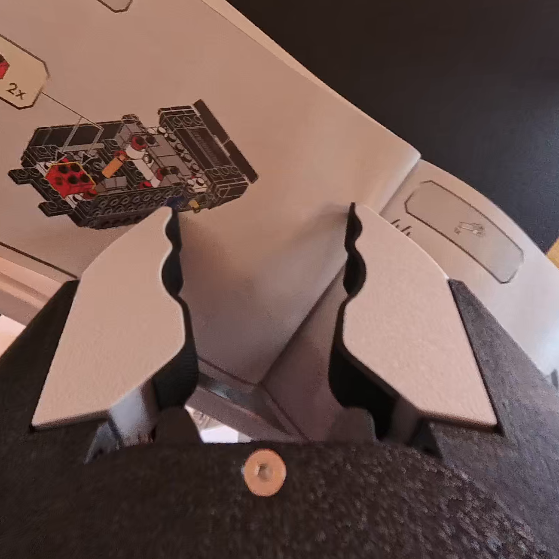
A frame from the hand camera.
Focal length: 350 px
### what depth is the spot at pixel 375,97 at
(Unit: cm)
13.2

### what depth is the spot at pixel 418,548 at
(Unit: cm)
4.9

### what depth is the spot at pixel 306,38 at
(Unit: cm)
12.1

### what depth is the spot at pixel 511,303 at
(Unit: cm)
16.1

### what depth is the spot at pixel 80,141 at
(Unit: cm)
11.8

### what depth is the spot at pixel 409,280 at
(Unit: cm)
9.2

